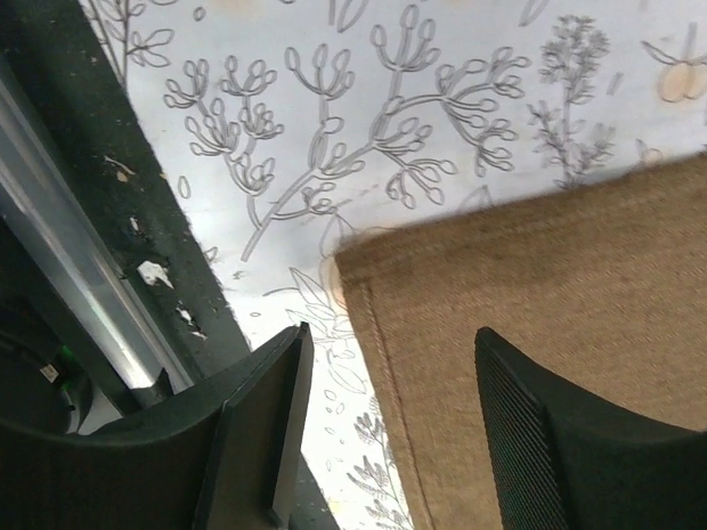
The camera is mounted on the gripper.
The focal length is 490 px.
the spot at (689, 95) depth (from camera):
0.132 m
range to the spot at (233, 115):
0.138 m
depth at the cloth at pixel (652, 287):
0.168 m
